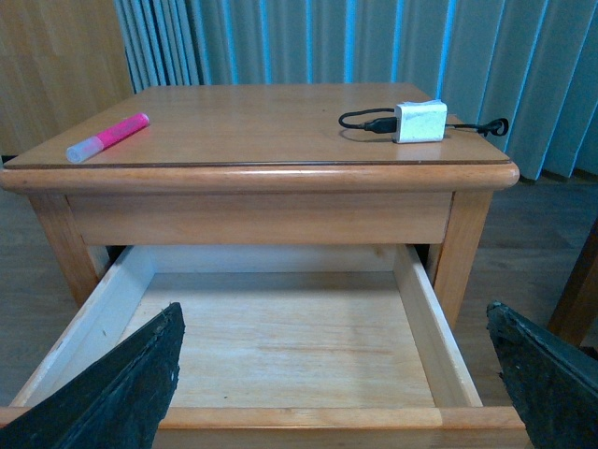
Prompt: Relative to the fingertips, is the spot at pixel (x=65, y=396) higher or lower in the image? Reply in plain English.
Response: The spot at pixel (x=65, y=396) is lower in the image.

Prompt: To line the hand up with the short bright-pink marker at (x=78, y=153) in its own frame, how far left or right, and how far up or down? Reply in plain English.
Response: It's 21.3 cm to the left and 4.1 cm down.

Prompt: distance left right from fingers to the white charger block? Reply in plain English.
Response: Close to 10.9 cm to the right.

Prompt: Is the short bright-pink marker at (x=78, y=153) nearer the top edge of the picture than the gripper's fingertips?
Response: Yes.

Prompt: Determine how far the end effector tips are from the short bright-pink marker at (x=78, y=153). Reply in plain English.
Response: 33.3 cm.

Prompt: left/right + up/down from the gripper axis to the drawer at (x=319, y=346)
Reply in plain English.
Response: To center the drawer at (x=319, y=346) on the tool axis, the gripper moves 1.3 cm to the right and 24.6 cm down.

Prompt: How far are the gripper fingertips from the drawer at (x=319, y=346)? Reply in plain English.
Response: 32.6 cm from the fingertips.

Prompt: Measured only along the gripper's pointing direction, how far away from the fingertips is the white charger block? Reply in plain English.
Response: The white charger block is 28.8 cm ahead.

